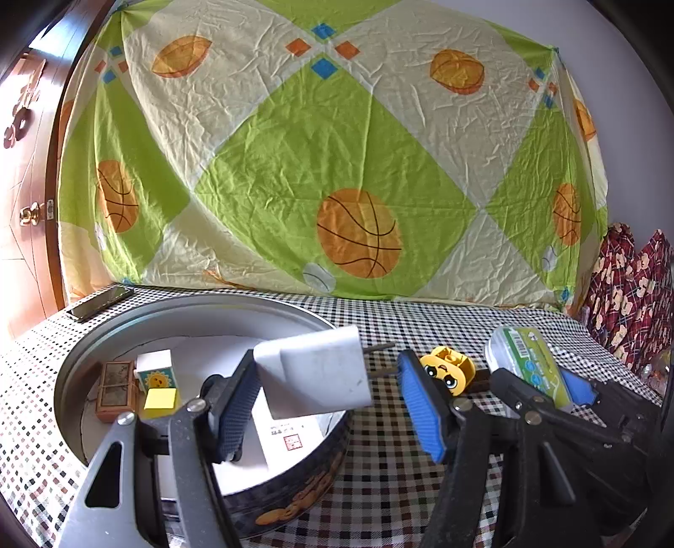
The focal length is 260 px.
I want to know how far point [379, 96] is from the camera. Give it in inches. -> 14.1 inches
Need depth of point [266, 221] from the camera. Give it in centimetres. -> 43.3 centimetres
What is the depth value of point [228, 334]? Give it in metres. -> 0.319 metres
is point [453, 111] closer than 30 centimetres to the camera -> No
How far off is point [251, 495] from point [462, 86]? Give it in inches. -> 25.1 inches
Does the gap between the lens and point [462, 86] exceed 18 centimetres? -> Yes
